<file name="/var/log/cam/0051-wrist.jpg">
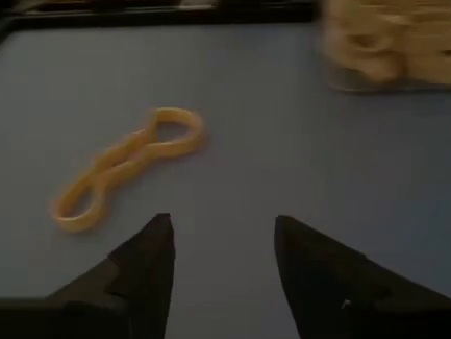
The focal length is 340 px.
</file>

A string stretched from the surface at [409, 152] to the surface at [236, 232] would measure 15.3 cm.
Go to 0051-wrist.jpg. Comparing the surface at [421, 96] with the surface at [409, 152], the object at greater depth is the surface at [421, 96].
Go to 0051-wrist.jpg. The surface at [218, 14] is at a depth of 46.3 cm.
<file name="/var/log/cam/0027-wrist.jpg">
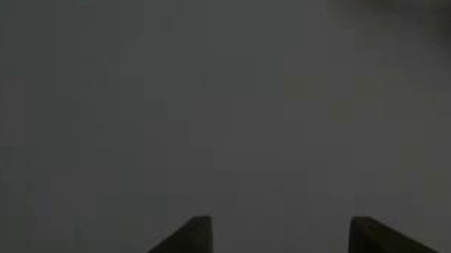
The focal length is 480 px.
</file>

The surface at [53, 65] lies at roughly 17.5 cm from the camera.
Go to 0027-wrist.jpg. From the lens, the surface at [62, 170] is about 15.8 cm away.
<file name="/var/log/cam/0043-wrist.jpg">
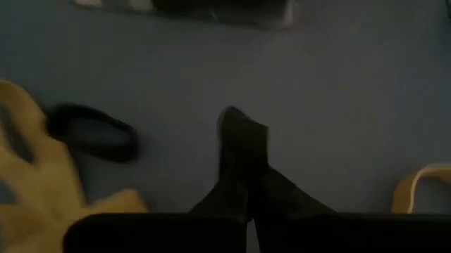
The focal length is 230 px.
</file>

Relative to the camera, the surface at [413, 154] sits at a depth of 14.5 cm.
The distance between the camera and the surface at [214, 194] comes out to 6.9 cm.
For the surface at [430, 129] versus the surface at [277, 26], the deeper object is the surface at [277, 26].
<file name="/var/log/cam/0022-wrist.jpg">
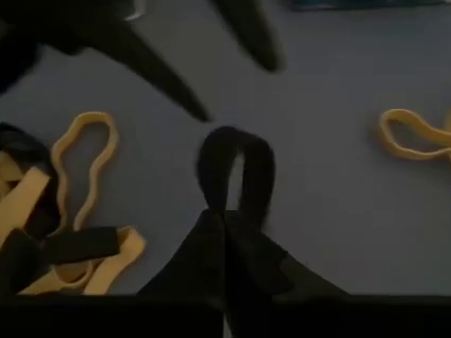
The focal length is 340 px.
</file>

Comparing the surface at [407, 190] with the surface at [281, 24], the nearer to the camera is the surface at [407, 190].
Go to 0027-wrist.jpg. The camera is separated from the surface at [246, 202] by 15.8 cm.
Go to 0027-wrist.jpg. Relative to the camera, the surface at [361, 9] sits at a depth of 19.9 cm.
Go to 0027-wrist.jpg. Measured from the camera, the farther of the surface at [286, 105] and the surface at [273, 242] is the surface at [286, 105].
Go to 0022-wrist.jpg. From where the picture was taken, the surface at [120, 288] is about 25.6 cm away.
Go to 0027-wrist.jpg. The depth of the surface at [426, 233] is 15.7 cm.
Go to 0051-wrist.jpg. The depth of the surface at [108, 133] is 32.0 cm.
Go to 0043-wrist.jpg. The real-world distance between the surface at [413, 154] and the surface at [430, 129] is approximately 2.8 cm.
